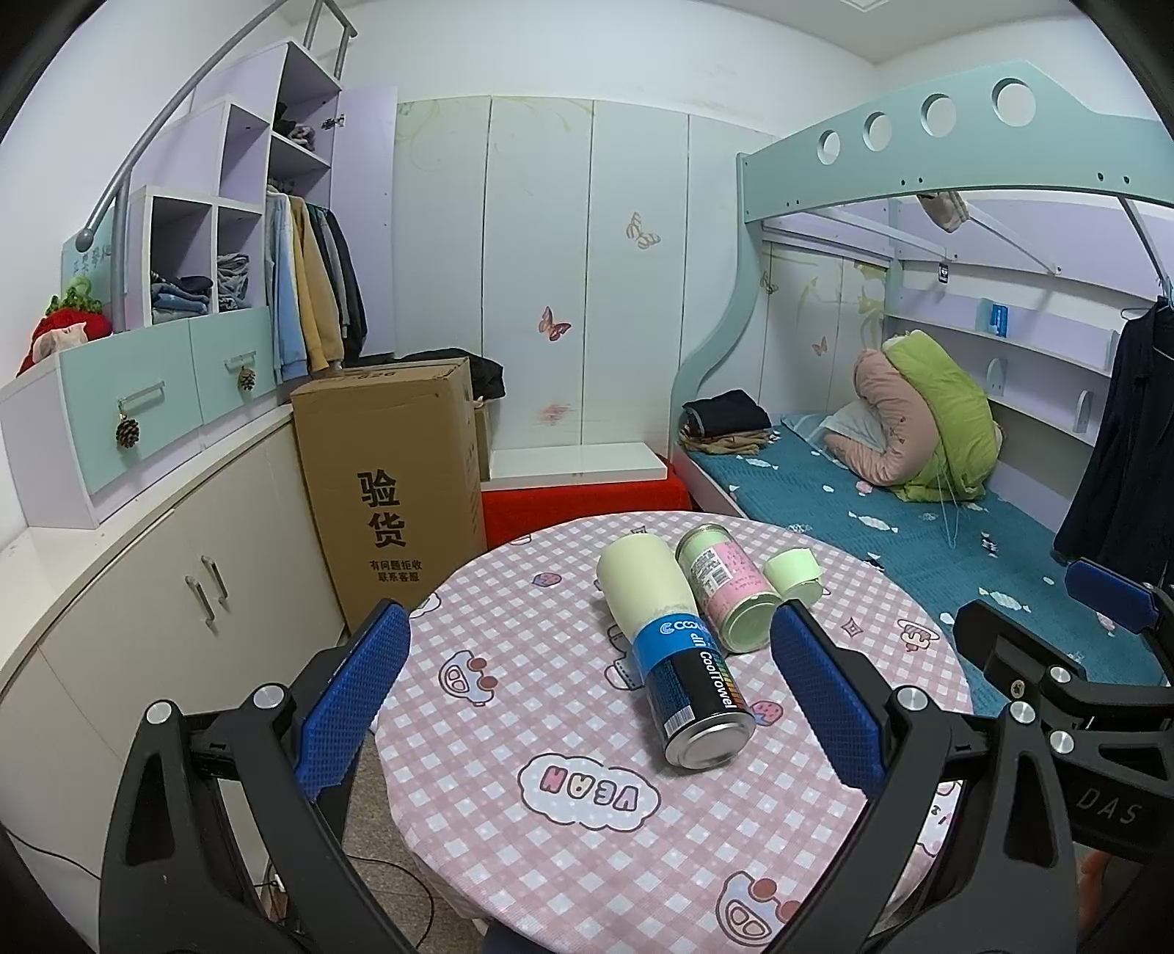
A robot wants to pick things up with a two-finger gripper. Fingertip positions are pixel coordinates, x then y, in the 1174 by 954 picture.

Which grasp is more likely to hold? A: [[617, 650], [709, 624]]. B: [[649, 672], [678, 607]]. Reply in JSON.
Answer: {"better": "A", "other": "too_narrow"}

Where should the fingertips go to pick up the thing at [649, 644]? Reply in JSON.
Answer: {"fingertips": [[613, 647], [712, 627]]}

